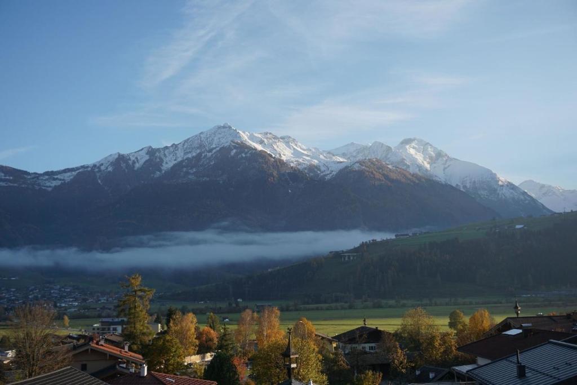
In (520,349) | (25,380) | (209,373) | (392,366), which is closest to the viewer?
(25,380)

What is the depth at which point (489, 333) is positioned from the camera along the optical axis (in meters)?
54.8

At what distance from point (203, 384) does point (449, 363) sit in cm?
3004

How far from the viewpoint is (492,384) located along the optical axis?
22.5 m

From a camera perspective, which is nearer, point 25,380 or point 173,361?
point 25,380

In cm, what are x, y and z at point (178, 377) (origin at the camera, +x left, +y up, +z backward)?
(697, -1176, -3672)

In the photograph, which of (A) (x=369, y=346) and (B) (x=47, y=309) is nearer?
(B) (x=47, y=309)

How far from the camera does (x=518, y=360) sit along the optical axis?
2288 centimetres

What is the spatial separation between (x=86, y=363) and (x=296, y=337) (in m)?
17.3

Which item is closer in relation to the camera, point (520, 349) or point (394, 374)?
point (520, 349)

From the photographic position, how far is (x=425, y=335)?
229ft

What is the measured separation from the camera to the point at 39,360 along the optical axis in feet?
144

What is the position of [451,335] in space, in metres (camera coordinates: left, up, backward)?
(-18.62, -16.40, -66.12)

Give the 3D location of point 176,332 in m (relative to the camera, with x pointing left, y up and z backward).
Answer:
(14.95, -18.75, -77.12)

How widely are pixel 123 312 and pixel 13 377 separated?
19.0 m

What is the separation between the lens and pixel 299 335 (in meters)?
68.8

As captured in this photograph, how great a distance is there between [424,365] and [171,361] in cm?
2402

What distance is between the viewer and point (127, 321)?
210 feet

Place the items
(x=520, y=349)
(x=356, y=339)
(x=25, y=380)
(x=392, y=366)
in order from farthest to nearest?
(x=356, y=339) > (x=392, y=366) > (x=520, y=349) > (x=25, y=380)

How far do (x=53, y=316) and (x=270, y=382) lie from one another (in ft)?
82.1

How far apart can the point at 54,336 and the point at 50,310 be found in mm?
2912

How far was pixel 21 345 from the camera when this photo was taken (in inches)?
1788

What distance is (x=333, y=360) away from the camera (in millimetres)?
56281
